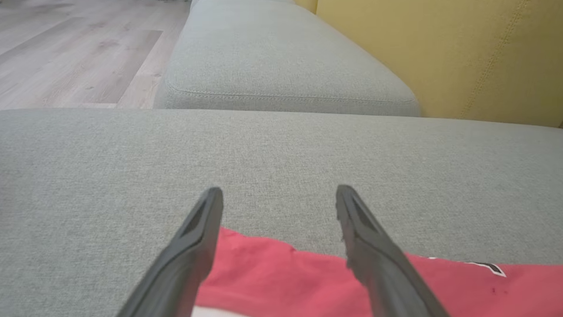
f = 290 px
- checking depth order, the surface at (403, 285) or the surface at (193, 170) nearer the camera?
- the surface at (403, 285)
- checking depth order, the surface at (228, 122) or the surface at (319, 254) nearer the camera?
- the surface at (319, 254)
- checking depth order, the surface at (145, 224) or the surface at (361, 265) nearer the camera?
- the surface at (361, 265)
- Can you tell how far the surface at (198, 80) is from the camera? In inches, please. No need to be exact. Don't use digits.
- twenty-one inches
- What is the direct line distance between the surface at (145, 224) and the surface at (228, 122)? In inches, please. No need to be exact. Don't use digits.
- seven inches
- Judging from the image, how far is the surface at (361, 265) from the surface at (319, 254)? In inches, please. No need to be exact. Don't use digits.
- five inches
